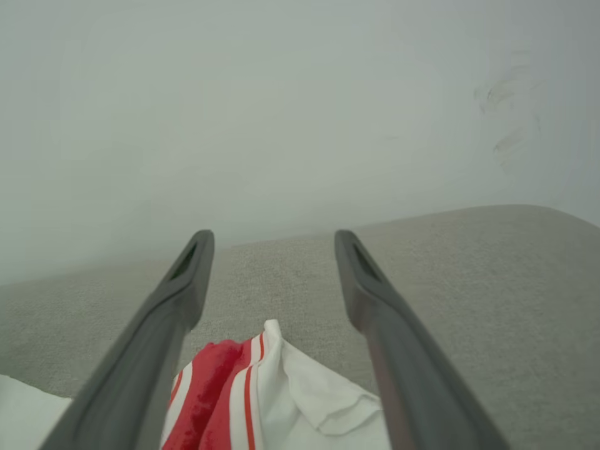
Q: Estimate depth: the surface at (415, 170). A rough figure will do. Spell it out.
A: fifty-seven centimetres
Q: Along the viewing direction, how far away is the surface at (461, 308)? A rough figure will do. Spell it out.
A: twenty-seven centimetres
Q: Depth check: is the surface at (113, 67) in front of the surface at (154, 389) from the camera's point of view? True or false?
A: false
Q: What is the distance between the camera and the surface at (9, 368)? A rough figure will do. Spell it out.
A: twenty-six centimetres
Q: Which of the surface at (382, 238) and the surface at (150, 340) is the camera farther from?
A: the surface at (382, 238)
